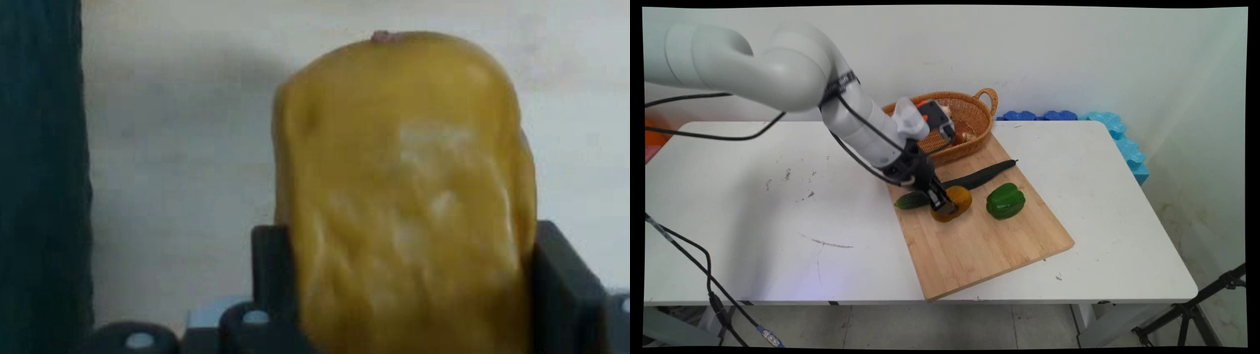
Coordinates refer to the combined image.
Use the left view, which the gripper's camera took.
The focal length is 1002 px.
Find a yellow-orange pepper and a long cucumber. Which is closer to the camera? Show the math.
Yellow-orange pepper: at (407, 231), depth: about 17.8 cm
Long cucumber: at (17, 131), depth: about 28.3 cm
Comparison: 17.8 < 28.3
Closer to the camera: yellow-orange pepper
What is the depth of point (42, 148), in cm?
28.4
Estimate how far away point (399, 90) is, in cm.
18.5
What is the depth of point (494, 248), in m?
0.179
